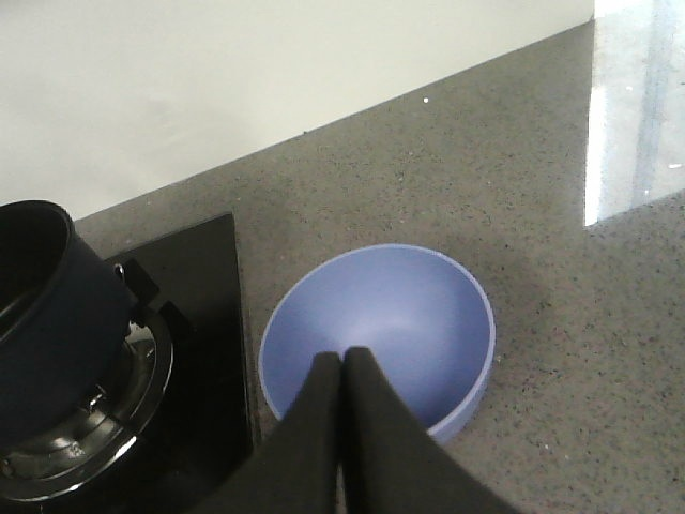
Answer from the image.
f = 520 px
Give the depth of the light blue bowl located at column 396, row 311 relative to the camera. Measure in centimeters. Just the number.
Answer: 39.7
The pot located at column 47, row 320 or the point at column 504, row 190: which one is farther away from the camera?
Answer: point at column 504, row 190
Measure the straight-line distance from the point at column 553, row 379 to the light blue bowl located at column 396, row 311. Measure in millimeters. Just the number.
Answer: 117
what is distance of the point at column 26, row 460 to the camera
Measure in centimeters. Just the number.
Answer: 41.1
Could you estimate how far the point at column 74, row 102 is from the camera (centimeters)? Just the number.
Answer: 55.8
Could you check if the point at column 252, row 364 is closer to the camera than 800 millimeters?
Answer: yes
